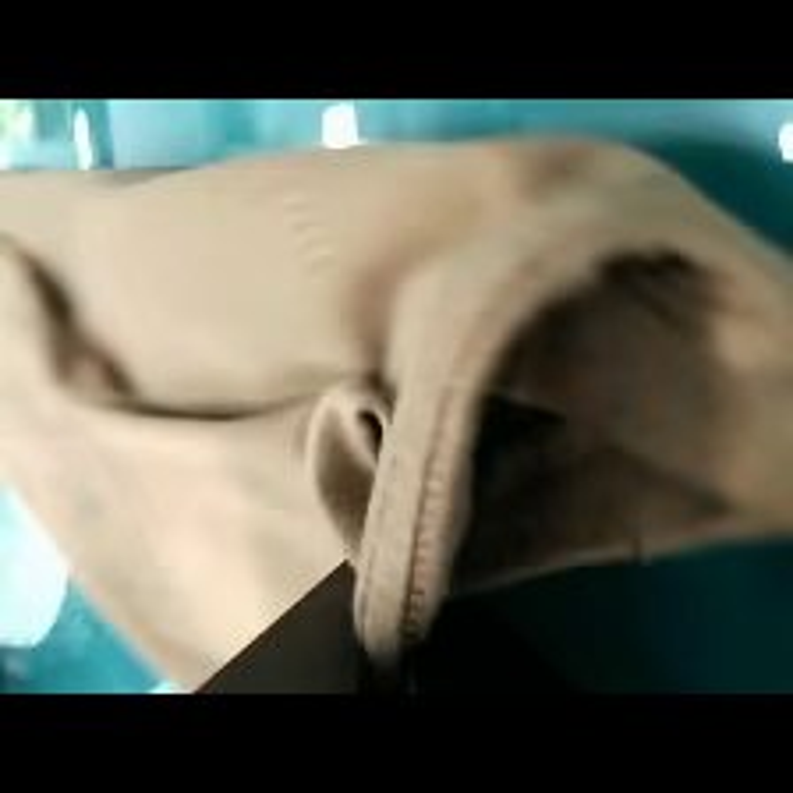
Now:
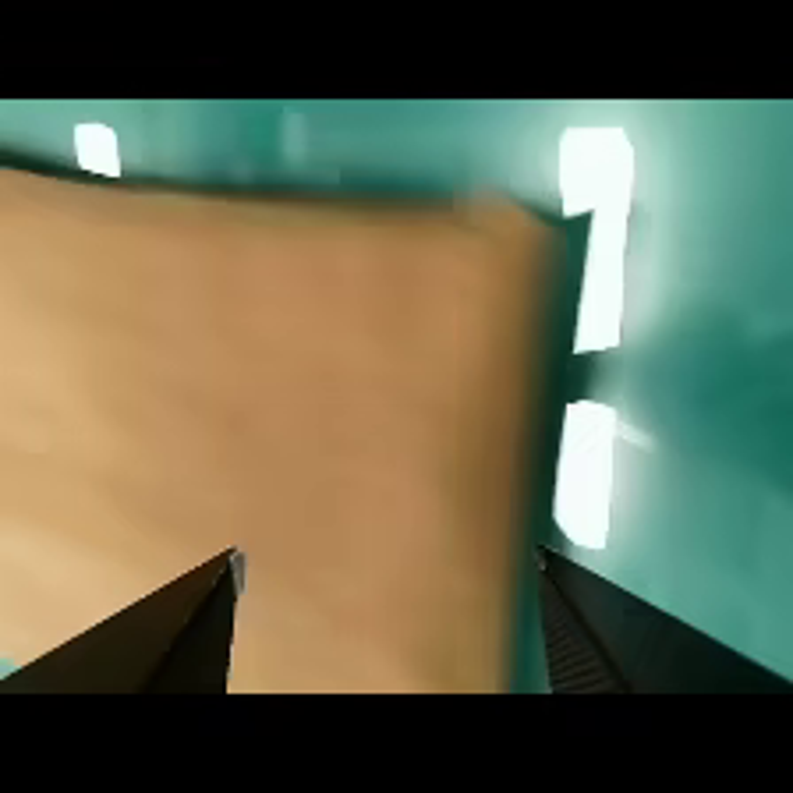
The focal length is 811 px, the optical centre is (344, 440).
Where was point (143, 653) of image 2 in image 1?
on the gripper
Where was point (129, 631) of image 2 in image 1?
on the gripper
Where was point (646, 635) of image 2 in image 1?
on the gripper
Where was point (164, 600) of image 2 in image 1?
on the gripper
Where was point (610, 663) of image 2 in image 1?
on the gripper
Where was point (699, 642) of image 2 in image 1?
on the gripper
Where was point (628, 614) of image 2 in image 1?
on the gripper
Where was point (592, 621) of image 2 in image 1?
on the gripper
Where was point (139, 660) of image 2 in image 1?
on the gripper
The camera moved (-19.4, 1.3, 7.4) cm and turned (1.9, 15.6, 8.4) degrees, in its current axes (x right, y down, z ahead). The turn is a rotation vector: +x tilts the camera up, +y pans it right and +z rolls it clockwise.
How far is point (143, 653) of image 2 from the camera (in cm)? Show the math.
Same point in image 1: it moves with the camera, so can't triangulate
Depth by eye ≈ 12.1 cm
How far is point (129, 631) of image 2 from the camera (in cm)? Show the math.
Same point in image 1: it moves with the camera, so can't triangulate
Depth by eye ≈ 12.7 cm
